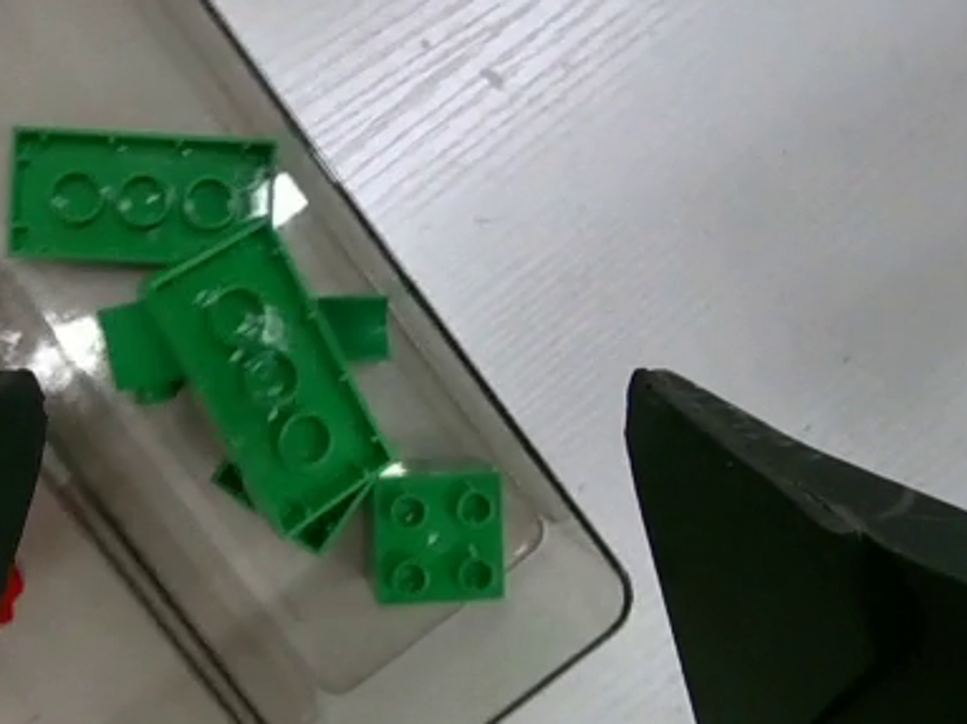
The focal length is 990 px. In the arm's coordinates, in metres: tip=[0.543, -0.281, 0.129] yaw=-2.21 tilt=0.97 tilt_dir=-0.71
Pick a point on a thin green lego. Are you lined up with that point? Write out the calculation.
Thin green lego: pixel (97, 195)
Going straight down, the gripper lands at: (309, 380)
Offset right in the picture ≈ -0.051 m
Offset up in the picture ≈ 0.045 m
Picture right, in the arm's axes = (cos(yaw), sin(yaw)) = (cos(-2.21), sin(-2.21)) = (-0.597, -0.803)
Picture up, in the arm's axes = (-sin(yaw), cos(yaw)) = (0.803, -0.597)
Move = offset right * picture right + offset up * picture up = -0.051 * (-0.597, -0.803) + 0.045 * (0.803, -0.597) = (0.067, 0.014) m
Target = tip + move = (0.543, -0.281) + (0.067, 0.014) = (0.610, -0.267) m
Distance to move = sqrt(0.067^2 + 0.014^2) = 0.068 m
Lined up (within 0.02 m)? 0.068 >= 0.02, so no
